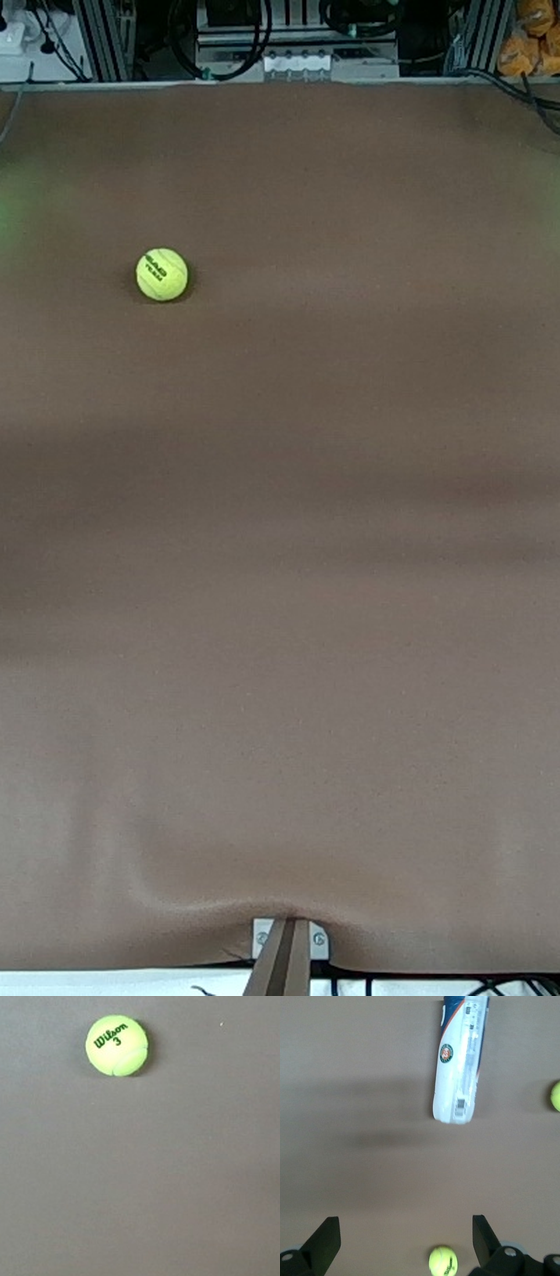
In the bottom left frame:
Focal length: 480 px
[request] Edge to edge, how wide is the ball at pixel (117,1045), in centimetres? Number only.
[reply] 6.9
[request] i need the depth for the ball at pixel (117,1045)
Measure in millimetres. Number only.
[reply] 517
